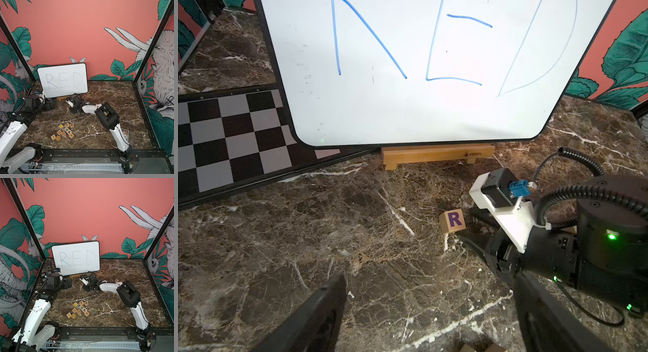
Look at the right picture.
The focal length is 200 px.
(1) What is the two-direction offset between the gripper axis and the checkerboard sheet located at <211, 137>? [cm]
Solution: Lining the jaws up with the checkerboard sheet located at <211, 137> requires a translation of 27.7 centimeters left and 0.9 centimeters up.
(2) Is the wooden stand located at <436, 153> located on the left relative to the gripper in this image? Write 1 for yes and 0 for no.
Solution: 0
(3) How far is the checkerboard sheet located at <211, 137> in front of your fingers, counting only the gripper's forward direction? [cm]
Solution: In the gripper's forward direction, the gap from the tips to the checkerboard sheet located at <211, 137> measures 18.1 centimeters.
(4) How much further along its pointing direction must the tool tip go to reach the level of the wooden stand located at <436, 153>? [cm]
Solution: In the gripper's forward direction, the gap from the tips to the wooden stand located at <436, 153> measures 22.2 centimeters.
